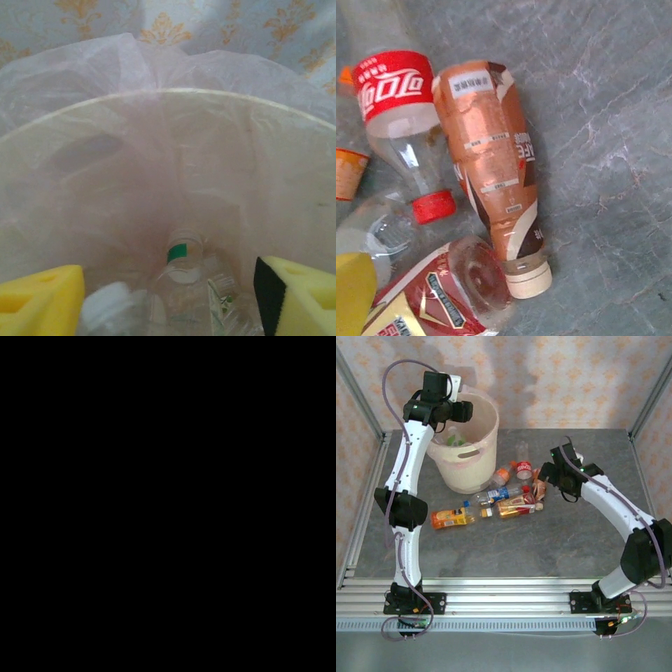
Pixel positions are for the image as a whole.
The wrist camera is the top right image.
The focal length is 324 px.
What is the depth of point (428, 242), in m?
0.239
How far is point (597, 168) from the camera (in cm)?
24.6
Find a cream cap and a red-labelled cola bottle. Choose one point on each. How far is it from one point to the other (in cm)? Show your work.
Cream cap: pixel (529, 280), depth: about 21.7 cm
Red-labelled cola bottle: pixel (393, 88), depth: about 22.9 cm
Difference across the image: about 16.4 cm
Depth difference = 22.9 - 21.7 = 1.2 cm
Distance = sqrt(difference across the image^2 + depth difference^2) = sqrt(16.4^2 + 1.2^2) = 16.4 cm
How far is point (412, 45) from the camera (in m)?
0.258
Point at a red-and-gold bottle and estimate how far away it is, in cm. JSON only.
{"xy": [433, 307], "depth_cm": 19.8}
